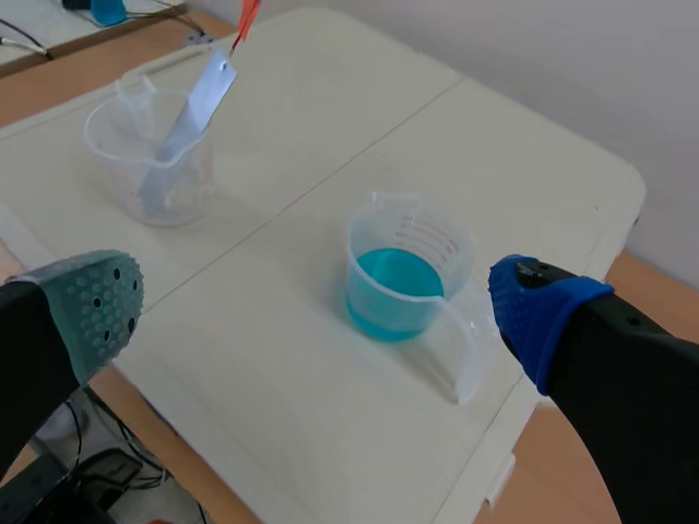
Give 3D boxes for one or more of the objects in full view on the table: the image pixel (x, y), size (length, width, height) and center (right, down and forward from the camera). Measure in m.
clear plastic measuring cup: [158, 179], [0.102, 0.082, 0.089], [-0.167, -0.085, 0.367] m
clear plastic measuring cup: [410, 264], [0.140, 0.089, 0.084], [0.057, 0.022, 0.330] m

